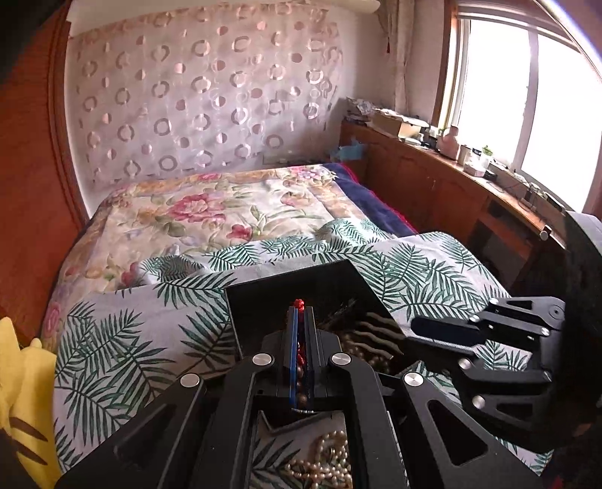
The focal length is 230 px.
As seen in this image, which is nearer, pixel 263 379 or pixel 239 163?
pixel 263 379

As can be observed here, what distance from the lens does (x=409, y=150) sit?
133.3 cm

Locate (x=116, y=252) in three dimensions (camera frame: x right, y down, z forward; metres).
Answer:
(-0.645, -0.011, 0.622)

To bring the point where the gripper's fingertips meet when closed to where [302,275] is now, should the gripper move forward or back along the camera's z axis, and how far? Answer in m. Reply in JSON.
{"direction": "forward", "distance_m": 0.087}

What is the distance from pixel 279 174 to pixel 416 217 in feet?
3.16

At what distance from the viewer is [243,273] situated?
0.28 meters

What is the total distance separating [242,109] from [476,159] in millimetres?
1766

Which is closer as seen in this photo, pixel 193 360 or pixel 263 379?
pixel 263 379

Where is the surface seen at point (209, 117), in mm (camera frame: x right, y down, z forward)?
(-721, -1089, 1484)

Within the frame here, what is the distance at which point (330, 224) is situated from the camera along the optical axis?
0.82 m

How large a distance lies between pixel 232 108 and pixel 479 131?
76.63 inches

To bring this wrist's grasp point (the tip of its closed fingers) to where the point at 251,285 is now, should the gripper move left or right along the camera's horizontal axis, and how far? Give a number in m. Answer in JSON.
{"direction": "left", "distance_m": 0.043}

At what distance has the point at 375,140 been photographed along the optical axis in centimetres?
160.4

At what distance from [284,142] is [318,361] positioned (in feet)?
6.75

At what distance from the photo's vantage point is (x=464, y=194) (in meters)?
1.04

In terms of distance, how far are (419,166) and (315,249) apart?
3.586 ft

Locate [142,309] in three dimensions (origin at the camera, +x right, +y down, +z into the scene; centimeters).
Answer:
(-18.8, 6.4, 22.3)

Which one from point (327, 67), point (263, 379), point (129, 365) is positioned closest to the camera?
point (263, 379)

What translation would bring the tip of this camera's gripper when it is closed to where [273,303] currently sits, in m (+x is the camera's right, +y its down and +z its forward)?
(-0.026, 0.011, 0.088)

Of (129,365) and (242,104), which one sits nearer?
(129,365)

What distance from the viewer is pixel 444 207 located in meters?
1.21

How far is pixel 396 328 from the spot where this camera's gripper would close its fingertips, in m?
0.10

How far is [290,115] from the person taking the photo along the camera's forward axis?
5.595 feet

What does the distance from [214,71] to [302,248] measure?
160.5 cm

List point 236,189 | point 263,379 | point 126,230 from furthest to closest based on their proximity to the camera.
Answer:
point 236,189 > point 126,230 > point 263,379

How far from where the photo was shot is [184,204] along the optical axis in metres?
0.94

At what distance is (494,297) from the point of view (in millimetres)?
278
